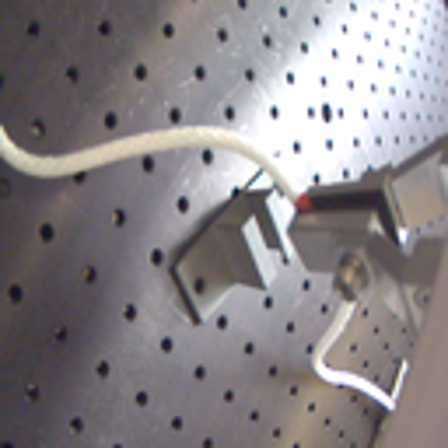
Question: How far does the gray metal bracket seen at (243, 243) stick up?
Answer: 2.9 centimeters

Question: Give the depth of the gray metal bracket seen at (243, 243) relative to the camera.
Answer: 18.0 centimeters

